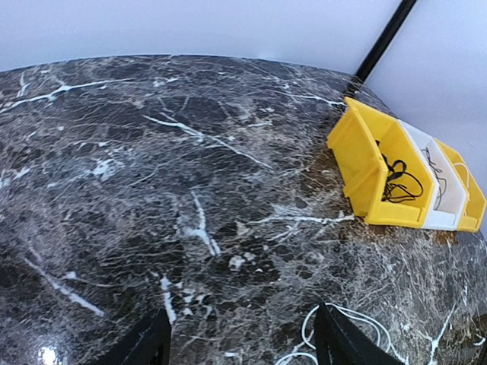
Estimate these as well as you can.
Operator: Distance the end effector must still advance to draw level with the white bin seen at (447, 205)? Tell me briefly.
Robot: 24.0 cm from the fingertips.
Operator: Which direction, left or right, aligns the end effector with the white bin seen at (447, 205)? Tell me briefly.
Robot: Going by the photo, right.
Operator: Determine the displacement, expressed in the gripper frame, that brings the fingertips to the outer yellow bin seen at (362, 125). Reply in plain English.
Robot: 15.8 cm to the right, 3.1 cm up and 24.7 cm forward to reach the outer yellow bin seen at (362, 125).
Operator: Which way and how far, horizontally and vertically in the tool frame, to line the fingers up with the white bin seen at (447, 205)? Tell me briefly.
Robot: Go 35.5 cm to the right and 8.8 cm down.
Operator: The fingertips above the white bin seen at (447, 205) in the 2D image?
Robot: No.
